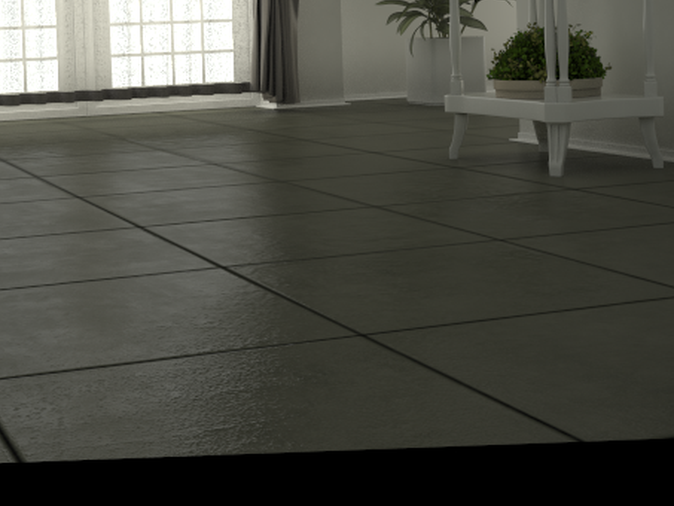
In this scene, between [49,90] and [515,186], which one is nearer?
[515,186]

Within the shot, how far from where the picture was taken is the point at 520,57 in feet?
13.4

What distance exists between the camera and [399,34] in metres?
7.69

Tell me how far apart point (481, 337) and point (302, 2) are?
5309mm

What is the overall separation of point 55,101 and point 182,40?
0.73m

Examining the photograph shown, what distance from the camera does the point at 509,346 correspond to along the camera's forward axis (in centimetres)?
195

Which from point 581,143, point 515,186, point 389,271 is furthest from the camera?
point 581,143

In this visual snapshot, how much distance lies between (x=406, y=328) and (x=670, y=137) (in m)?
2.37

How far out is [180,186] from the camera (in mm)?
3835

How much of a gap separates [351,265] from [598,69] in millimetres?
1809

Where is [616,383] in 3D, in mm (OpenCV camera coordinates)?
(352, 161, 1752)

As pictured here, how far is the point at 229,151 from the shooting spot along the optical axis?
15.9 feet

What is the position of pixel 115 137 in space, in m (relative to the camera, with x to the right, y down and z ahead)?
(-0.95, -0.48, 5.56)

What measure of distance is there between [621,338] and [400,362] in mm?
342

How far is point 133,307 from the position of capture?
223 cm

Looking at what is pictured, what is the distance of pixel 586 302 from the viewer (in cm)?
222

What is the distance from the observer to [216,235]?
295cm

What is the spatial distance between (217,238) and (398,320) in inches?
34.9

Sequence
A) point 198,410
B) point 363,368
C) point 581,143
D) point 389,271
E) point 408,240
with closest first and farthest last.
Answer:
1. point 198,410
2. point 363,368
3. point 389,271
4. point 408,240
5. point 581,143

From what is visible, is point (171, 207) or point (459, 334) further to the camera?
point (171, 207)

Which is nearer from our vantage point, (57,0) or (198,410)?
(198,410)

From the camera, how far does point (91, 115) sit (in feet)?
22.7

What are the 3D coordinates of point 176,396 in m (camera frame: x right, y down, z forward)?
(-0.21, 0.18, 1.71)
